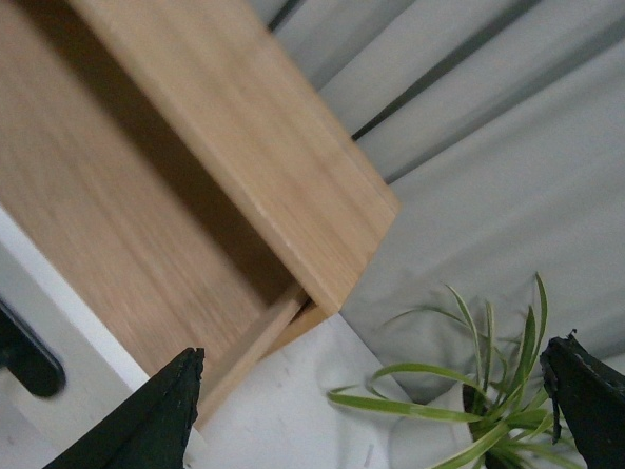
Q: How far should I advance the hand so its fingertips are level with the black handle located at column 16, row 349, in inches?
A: 1.9
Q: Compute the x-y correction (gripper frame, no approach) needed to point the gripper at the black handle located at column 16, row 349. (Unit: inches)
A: left 5.1; down 1.7
